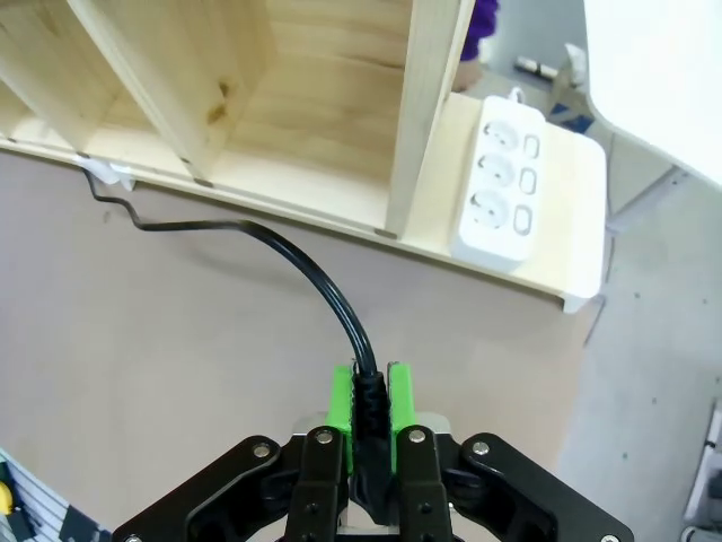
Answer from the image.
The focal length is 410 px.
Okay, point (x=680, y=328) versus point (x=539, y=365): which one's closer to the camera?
point (x=539, y=365)

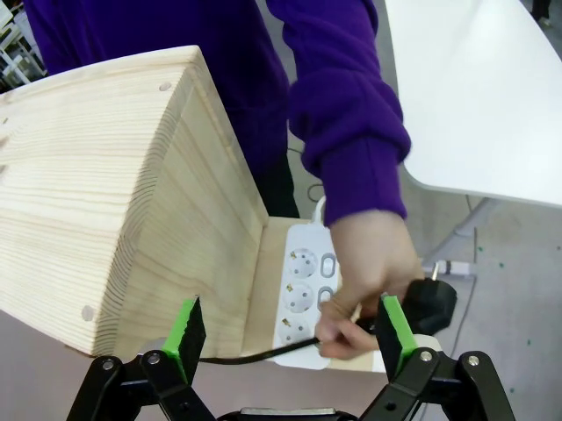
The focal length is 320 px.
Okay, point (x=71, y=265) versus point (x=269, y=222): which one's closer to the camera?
point (x=71, y=265)

